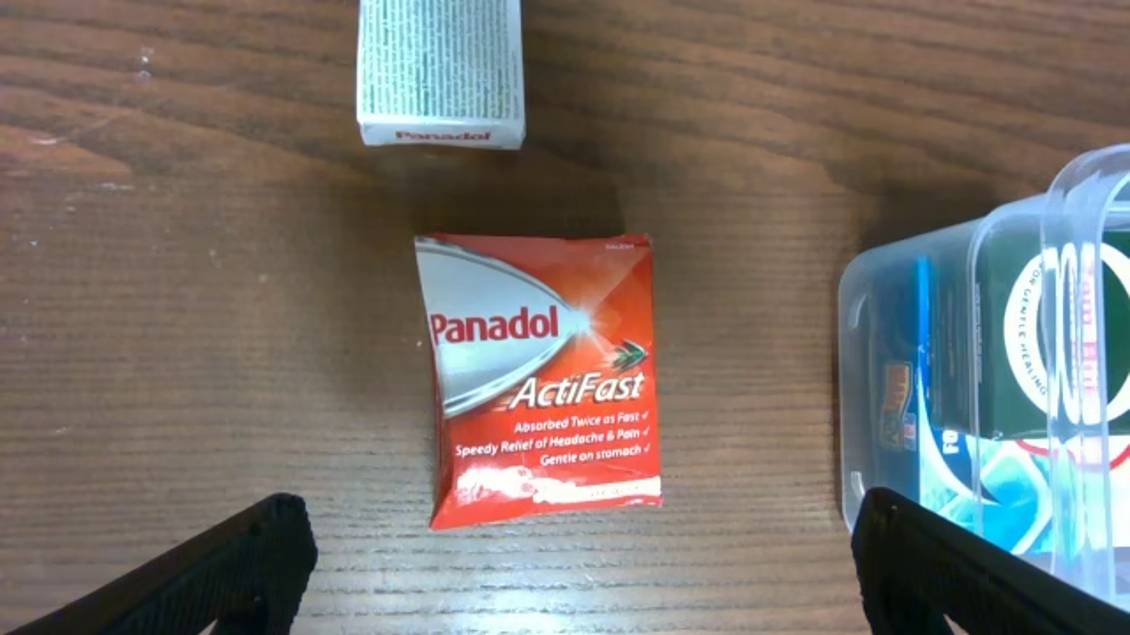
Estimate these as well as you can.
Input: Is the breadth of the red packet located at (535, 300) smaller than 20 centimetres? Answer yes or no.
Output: yes
